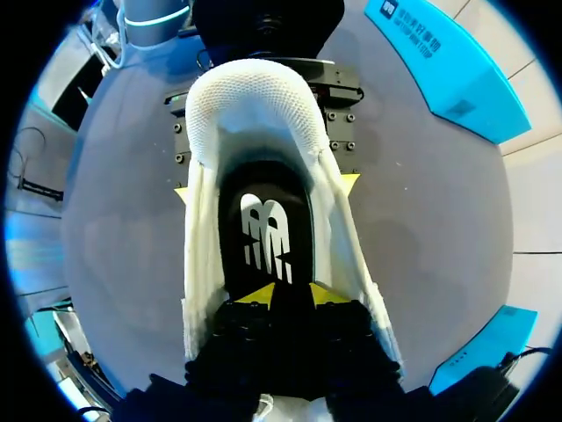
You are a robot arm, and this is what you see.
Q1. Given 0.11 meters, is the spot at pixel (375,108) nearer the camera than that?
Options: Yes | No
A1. No

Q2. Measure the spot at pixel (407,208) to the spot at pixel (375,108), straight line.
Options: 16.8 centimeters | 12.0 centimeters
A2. 12.0 centimeters

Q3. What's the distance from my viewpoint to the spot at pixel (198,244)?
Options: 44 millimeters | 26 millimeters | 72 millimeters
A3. 72 millimeters

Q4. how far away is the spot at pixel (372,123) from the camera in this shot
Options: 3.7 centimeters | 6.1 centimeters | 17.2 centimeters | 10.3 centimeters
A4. 17.2 centimeters

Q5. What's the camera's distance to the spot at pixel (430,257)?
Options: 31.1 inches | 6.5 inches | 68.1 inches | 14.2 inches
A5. 6.5 inches

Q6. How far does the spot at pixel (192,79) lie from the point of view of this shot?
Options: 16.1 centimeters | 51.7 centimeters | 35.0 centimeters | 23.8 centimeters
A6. 16.1 centimeters

